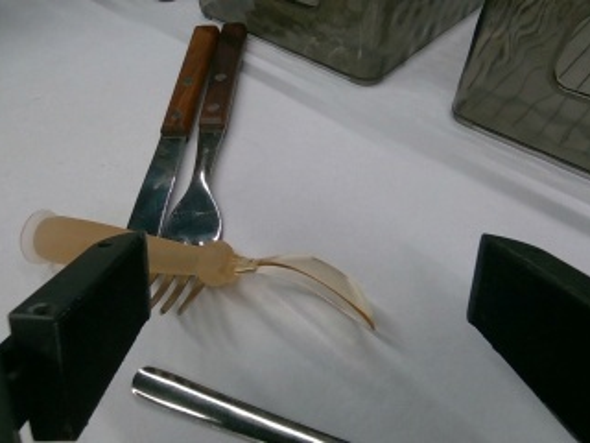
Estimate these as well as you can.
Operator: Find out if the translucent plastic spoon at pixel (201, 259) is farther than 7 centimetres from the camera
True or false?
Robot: true
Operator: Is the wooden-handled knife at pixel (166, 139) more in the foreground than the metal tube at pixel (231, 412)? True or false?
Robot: false
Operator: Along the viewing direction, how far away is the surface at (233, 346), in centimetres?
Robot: about 13.0 centimetres
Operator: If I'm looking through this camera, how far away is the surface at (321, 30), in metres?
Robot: about 0.213 metres
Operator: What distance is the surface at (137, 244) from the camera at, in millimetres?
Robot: about 84 millimetres
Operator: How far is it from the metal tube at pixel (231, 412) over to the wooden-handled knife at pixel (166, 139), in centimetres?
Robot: about 12.6 centimetres
